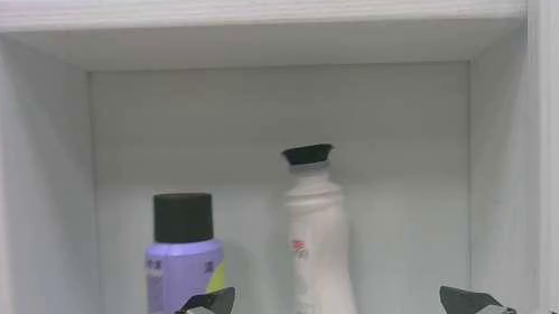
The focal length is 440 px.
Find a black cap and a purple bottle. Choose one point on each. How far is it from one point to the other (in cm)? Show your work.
Black cap: pixel (183, 215), depth ≈ 24.4 cm
Purple bottle: pixel (185, 256), depth ≈ 23.9 cm
Offset in the image plane ≈ 2.2 cm
Depth offset = 24.4 - 23.9 = 0.5 cm
Distance = √(offset in the image plane² + depth offset²) = √(2.2² + 0.5²) = 2.3 cm
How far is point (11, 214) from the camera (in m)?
0.223
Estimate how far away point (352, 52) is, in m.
0.276
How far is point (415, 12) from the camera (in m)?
0.216
